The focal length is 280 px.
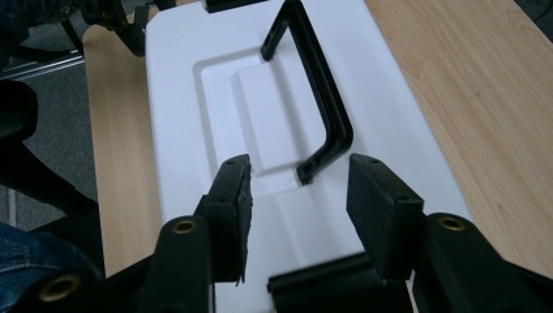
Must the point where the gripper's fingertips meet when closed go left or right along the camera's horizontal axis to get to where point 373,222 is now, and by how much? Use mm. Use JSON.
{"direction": "right", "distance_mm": 19}

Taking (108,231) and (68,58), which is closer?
(108,231)

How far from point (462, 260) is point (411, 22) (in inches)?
16.39

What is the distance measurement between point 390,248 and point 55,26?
176.5 centimetres

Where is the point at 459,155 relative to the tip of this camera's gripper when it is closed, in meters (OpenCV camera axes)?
(0.199, -0.007, 0.206)

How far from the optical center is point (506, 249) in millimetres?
283

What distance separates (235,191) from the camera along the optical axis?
79 mm

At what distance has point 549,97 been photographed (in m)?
0.335

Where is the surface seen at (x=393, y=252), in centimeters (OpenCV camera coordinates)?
(3.0, 2.5, 7.2)

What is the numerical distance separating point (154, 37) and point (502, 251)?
394 millimetres

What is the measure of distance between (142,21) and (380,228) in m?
0.450

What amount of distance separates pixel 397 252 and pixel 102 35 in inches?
19.62

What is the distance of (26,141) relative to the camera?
3.643 ft

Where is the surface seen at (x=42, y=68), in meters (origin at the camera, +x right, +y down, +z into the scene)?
(-1.027, -0.386, 1.236)

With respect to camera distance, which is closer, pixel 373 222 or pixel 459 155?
pixel 373 222

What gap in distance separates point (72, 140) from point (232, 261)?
4.244 feet

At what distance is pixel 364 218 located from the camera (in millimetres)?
85

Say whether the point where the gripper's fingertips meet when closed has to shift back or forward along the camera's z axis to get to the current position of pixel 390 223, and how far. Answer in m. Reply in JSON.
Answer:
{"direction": "back", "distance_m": 0.042}

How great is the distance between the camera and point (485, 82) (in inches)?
13.68

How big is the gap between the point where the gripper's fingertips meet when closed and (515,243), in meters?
0.302

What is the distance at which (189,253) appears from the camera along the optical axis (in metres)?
0.060

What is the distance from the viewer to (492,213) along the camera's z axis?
29.6cm

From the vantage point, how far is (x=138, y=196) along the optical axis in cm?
32.6

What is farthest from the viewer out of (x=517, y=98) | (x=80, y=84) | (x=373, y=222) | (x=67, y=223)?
(x=80, y=84)

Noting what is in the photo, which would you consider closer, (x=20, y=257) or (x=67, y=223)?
(x=20, y=257)

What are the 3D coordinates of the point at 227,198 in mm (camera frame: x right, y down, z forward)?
(-13, 11, 75)

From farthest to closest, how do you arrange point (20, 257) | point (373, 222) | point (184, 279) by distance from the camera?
point (20, 257) → point (373, 222) → point (184, 279)
